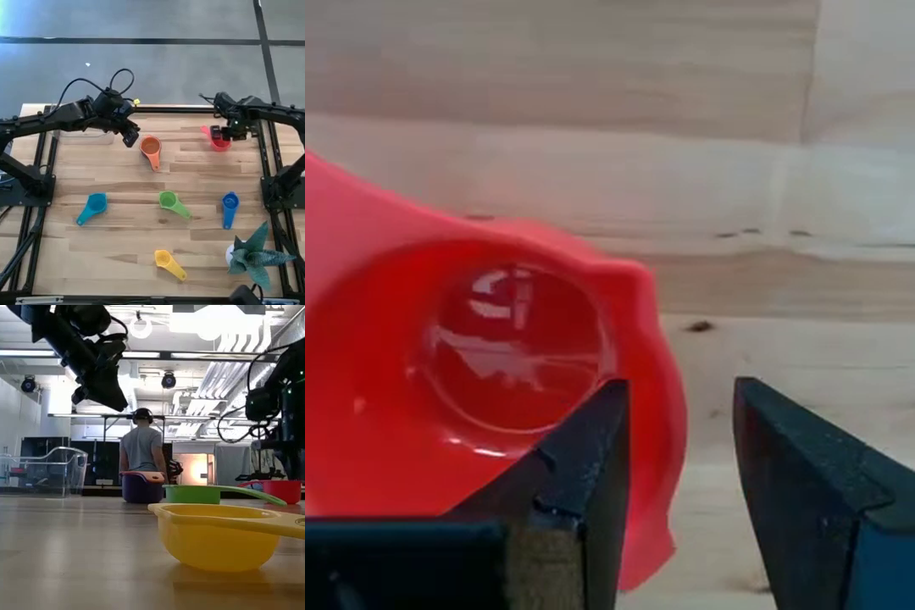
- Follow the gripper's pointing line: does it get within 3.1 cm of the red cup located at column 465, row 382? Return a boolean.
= false
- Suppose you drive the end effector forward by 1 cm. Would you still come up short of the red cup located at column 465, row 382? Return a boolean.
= true
